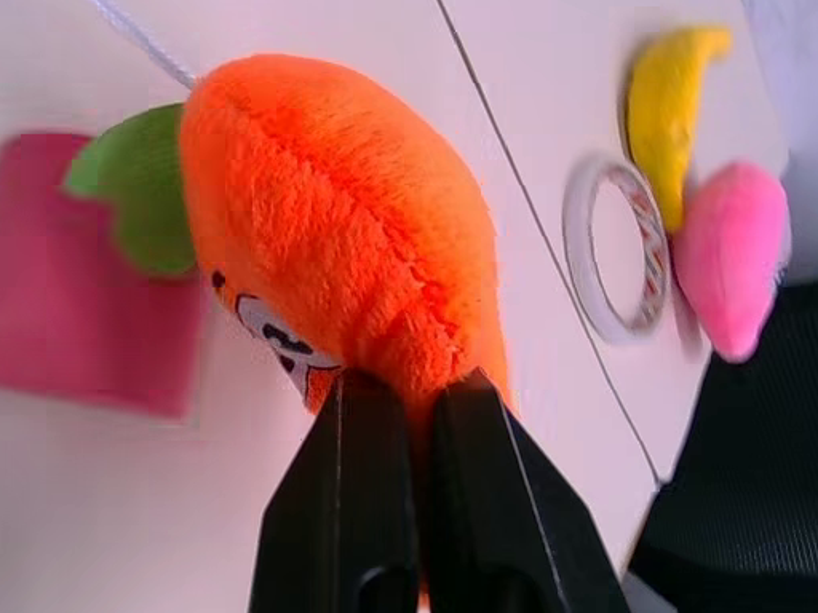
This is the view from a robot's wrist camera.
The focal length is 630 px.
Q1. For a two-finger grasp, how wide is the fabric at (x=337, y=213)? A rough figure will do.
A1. 2 inches

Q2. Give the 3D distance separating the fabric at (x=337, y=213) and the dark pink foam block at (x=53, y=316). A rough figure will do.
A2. 4 inches

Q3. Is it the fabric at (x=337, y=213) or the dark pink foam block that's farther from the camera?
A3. the dark pink foam block

